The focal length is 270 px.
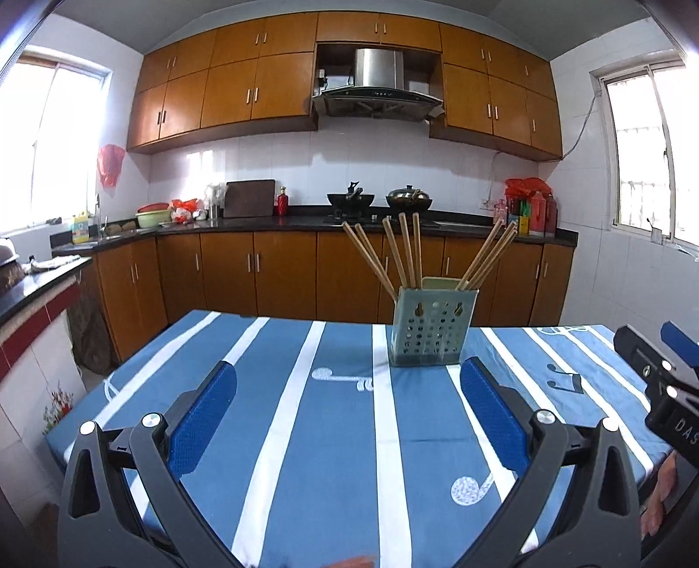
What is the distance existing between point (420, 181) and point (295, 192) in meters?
0.98

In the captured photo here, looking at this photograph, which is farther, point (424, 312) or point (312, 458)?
point (424, 312)

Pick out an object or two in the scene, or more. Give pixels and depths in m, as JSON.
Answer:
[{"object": "holder", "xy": [430, 328], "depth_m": 0.426}, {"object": "striped tablecloth", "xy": [280, 437], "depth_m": 0.281}]

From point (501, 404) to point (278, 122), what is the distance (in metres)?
2.01

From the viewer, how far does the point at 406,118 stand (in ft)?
5.82

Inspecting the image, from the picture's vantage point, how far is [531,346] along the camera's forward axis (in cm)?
49.8

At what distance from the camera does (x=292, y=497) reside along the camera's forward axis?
0.20 metres

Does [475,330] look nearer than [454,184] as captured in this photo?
Yes

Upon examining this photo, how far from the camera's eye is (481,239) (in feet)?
5.03

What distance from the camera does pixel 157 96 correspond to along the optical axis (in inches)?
53.20

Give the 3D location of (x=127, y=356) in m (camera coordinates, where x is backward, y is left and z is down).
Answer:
(-1.178, 1.337, 0.438)

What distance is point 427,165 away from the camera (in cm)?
193.0

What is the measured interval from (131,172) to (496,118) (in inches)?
117.22

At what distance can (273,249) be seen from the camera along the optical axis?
5.030 ft

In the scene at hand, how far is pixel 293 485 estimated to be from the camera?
0.22 meters

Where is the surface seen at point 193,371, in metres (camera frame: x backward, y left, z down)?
(-0.381, 0.260, 0.147)

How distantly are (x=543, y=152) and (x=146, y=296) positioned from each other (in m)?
3.13

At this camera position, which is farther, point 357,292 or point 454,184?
point 454,184
